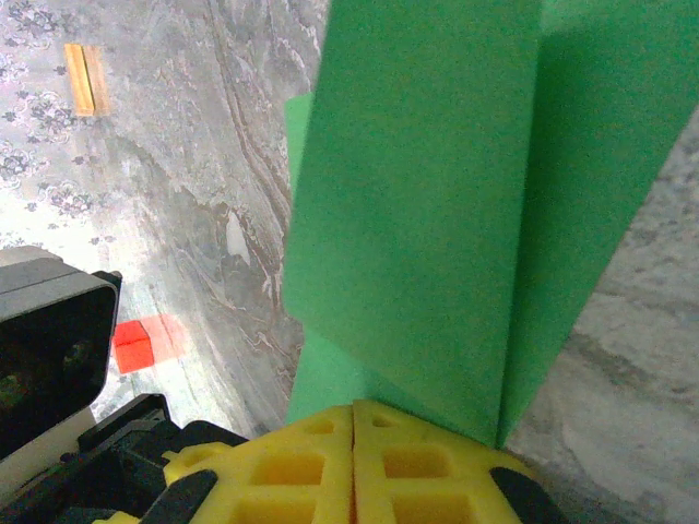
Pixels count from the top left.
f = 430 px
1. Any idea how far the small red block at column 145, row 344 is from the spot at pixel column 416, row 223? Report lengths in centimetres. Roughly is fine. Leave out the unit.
40
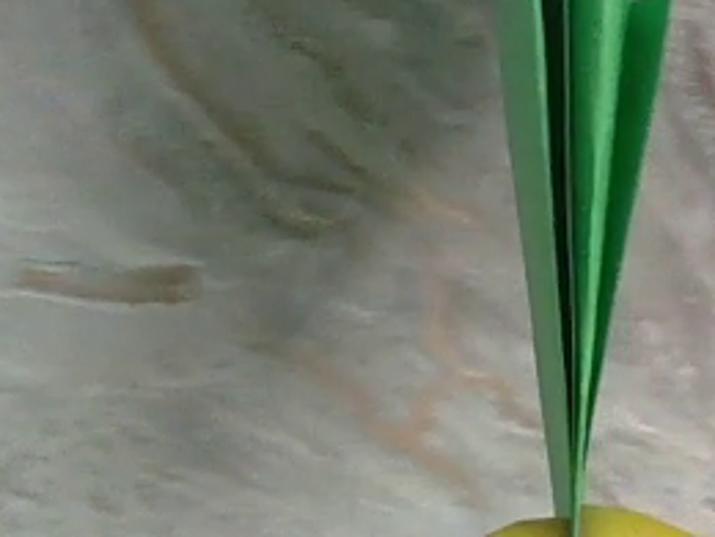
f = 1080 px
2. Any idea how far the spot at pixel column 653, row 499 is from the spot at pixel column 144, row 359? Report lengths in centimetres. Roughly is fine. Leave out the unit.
10
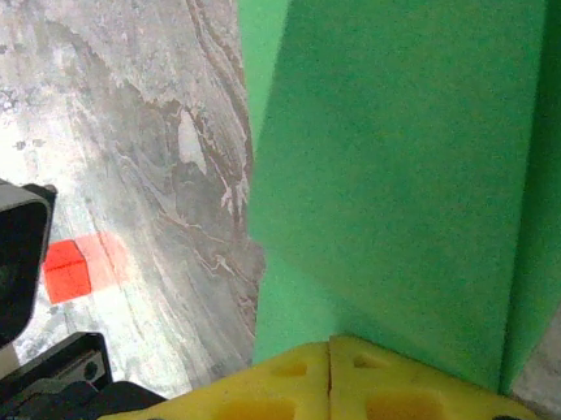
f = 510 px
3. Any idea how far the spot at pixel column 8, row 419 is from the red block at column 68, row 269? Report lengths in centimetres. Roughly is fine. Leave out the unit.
29
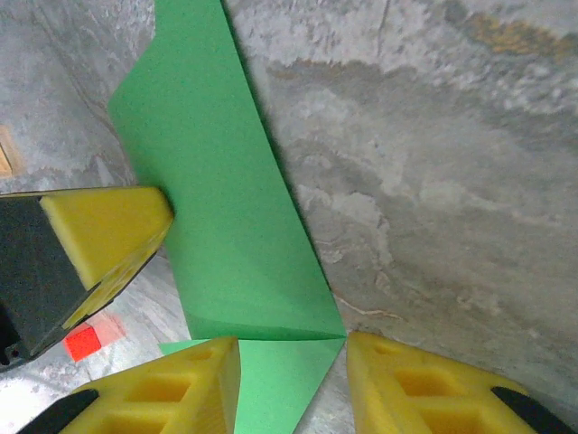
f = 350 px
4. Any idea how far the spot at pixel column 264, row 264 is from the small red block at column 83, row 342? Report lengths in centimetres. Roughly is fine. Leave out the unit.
40
